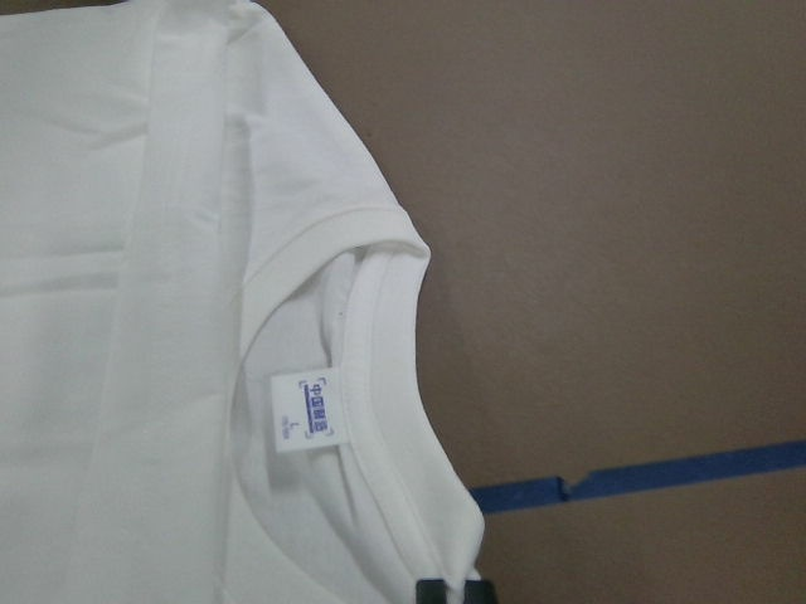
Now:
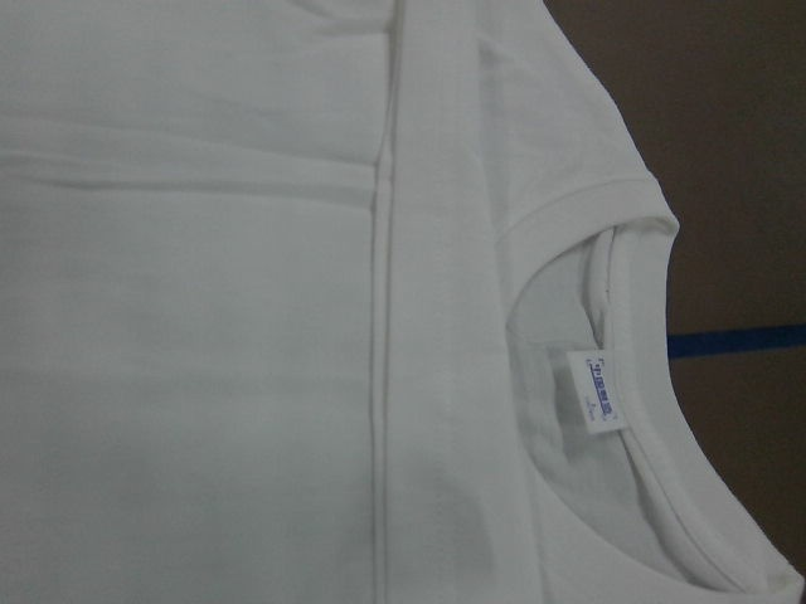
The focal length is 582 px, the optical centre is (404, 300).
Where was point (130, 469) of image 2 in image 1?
out of view
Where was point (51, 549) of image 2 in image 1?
out of view
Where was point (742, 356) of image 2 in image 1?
[759, 481]
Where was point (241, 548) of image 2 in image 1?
out of view
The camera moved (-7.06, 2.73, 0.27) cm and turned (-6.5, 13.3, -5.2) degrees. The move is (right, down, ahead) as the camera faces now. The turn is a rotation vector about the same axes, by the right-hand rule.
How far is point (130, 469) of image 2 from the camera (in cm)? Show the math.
In image 1: out of view, so can't triangulate
Estimated depth ≈ 17.2 cm
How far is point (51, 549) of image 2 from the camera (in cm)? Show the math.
In image 1: out of view, so can't triangulate
Estimated depth ≈ 16.0 cm
